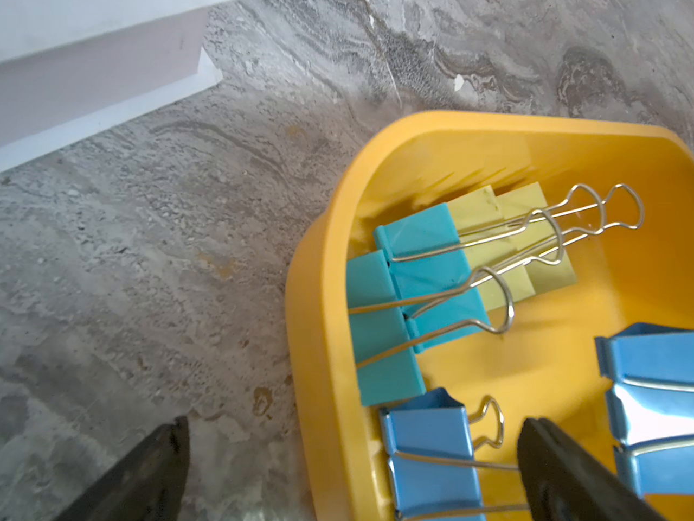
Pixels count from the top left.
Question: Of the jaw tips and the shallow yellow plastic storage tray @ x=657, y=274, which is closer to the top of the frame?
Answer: The shallow yellow plastic storage tray @ x=657, y=274

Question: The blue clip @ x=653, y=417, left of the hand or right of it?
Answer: Right

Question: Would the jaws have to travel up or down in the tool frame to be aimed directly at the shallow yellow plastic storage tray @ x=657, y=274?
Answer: Down

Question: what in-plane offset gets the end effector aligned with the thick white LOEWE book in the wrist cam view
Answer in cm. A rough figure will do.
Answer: Left by 7 centimetres, up by 9 centimetres

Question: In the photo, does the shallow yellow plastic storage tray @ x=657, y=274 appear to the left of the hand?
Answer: No

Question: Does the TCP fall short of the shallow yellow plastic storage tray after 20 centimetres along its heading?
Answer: No

